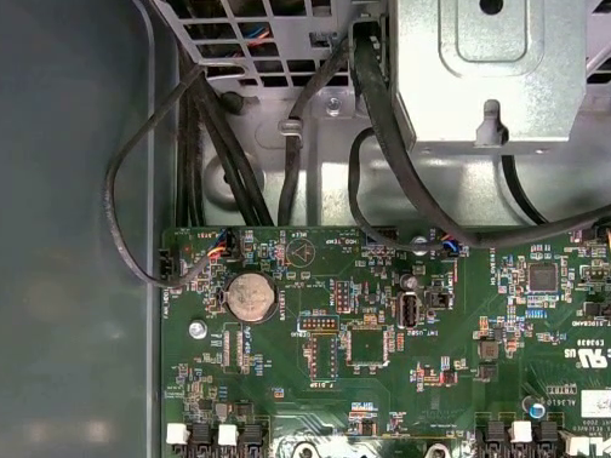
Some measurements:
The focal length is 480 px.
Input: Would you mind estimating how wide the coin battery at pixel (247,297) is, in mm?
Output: Approximately 22 millimetres.
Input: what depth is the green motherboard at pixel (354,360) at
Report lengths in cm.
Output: Approximately 20.4 centimetres.
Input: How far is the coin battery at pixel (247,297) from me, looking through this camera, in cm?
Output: Approximately 19.9 centimetres.
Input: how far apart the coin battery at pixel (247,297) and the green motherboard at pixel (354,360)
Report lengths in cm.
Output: Approximately 5.2 centimetres.
